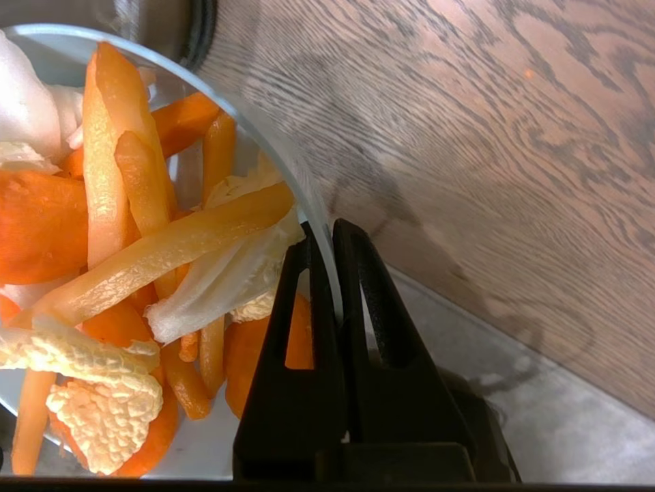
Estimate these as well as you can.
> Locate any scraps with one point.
(x=128, y=205)
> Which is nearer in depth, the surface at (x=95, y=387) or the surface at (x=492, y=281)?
surface at (x=95, y=387)
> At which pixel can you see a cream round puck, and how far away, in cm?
Can't see any cream round puck
